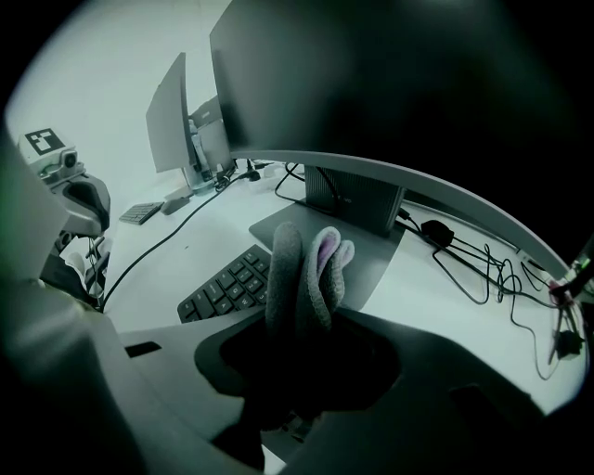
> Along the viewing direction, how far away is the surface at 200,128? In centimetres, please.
~51.3 cm
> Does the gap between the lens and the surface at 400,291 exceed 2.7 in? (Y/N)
Y
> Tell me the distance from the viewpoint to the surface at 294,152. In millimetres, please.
~161 mm
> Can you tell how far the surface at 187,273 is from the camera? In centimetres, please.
~18.2 cm
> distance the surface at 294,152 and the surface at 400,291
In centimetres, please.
~21.2 cm
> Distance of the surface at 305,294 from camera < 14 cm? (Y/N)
Y
